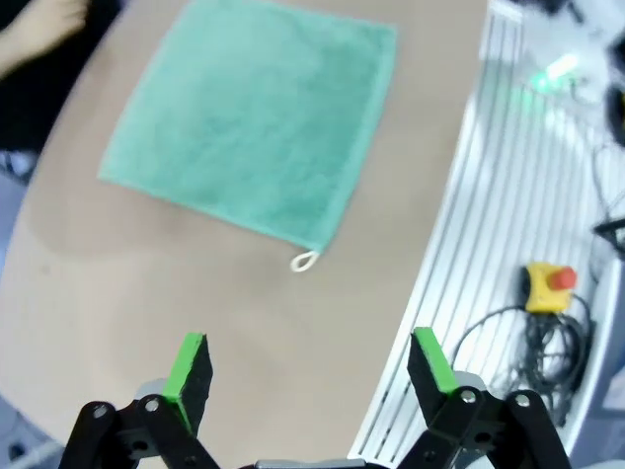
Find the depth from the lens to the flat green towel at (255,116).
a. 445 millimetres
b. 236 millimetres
a
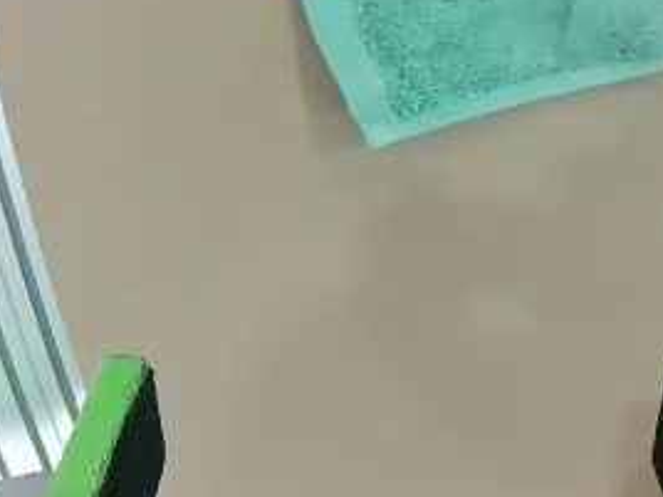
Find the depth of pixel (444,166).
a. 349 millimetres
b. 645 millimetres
a
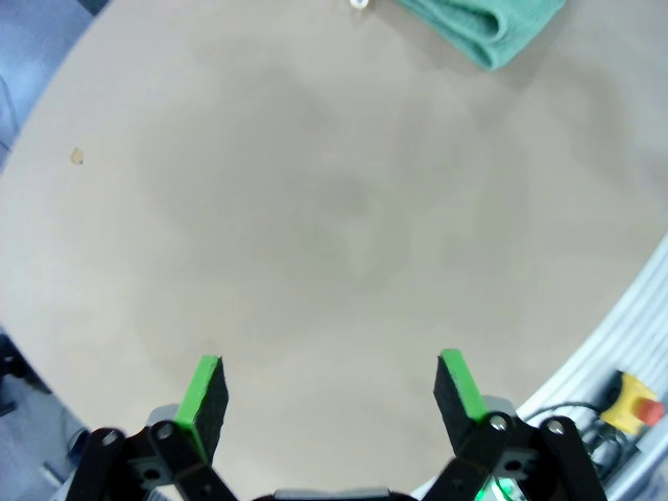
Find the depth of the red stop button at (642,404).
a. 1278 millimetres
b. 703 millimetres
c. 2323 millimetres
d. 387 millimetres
d
